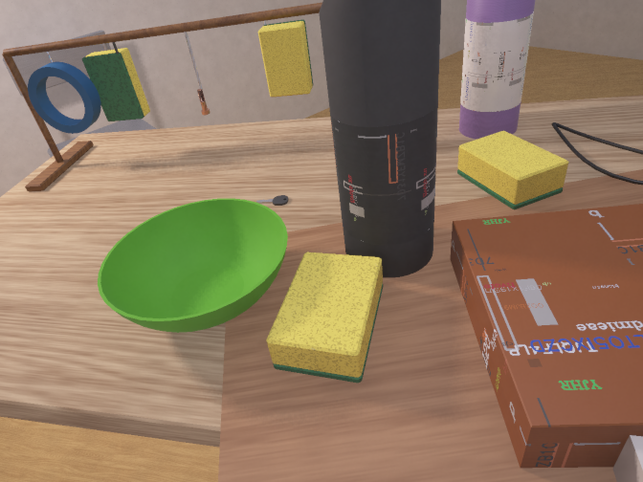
Question: What's the camera depth reading for the sponge at (x=512, y=169)? I need it in cm. Answer in JSON.
Answer: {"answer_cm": 50.4}

Question: Find the depth of the spot at pixel (x=290, y=292). I need it in cm. Answer in JSON.
Answer: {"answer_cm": 39.7}

Question: At what distance from the camera does the spot at pixel (x=229, y=233) appear? I need it in cm. Answer in JSON.
Answer: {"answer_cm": 49.9}

Question: Could you check if the spot at pixel (x=350, y=208) is closer to the camera than 90cm? Answer in JSON.
Answer: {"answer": true}

